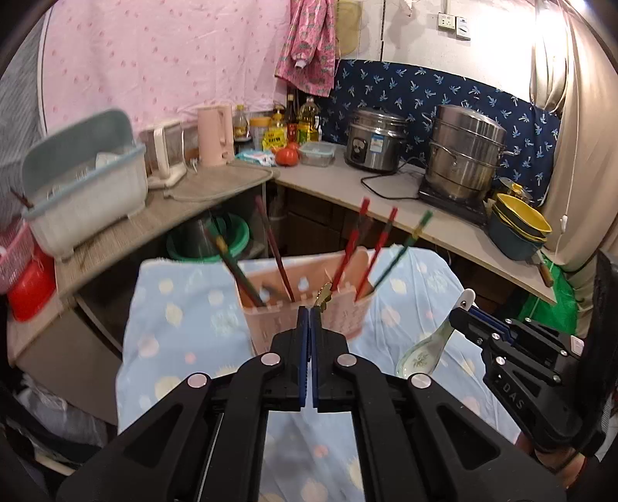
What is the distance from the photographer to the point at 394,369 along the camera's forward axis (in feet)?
1.089

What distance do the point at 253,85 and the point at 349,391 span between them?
4.224 feet

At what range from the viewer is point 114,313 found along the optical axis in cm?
64.5

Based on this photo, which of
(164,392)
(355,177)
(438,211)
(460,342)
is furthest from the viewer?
(355,177)

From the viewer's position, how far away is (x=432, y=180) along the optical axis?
74.9cm

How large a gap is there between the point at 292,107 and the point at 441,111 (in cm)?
71.5

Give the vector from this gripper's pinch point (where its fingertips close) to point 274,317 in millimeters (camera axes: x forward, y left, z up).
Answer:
(136, 40, -43)

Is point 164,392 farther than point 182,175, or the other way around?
point 182,175

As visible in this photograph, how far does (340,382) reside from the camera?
7.1cm

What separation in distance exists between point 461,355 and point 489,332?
0.278m

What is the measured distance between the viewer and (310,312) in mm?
116

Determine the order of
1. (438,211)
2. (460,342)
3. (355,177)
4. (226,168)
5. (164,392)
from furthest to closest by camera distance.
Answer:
1. (355,177)
2. (226,168)
3. (438,211)
4. (460,342)
5. (164,392)

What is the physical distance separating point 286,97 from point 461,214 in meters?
0.986

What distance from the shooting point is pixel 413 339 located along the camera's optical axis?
370mm

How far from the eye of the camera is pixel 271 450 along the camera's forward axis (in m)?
0.231

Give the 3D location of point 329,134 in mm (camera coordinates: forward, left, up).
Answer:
(1292, -118, 689)

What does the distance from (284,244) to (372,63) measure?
1.040 m

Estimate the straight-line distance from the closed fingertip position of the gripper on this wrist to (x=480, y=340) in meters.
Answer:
0.128

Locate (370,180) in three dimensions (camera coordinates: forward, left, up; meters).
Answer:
(0.874, -0.236, 0.273)

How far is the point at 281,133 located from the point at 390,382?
42.01 inches

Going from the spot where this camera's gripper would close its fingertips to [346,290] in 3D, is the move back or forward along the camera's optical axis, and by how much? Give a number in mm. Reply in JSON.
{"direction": "forward", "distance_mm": 148}

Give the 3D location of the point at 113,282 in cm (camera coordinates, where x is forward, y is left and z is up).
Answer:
(72.3, 80.0, -12.7)

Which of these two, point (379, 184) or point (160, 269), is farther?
point (379, 184)

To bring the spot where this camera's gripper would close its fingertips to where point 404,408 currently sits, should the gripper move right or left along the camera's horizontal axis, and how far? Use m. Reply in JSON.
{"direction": "right", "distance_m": 0.032}

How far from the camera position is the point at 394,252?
540 millimetres

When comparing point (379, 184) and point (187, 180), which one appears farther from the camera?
point (379, 184)

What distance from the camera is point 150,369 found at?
289 millimetres
